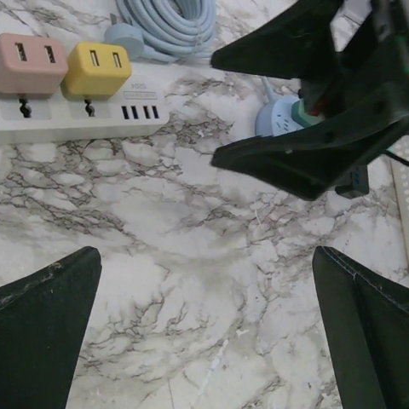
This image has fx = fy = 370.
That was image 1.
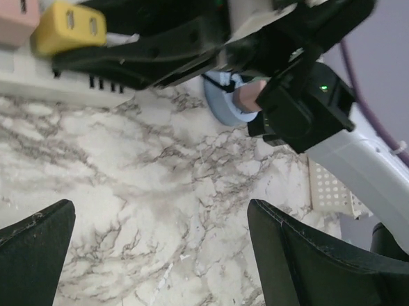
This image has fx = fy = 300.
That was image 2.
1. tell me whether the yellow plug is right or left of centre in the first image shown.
left
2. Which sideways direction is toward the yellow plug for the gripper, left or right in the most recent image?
left
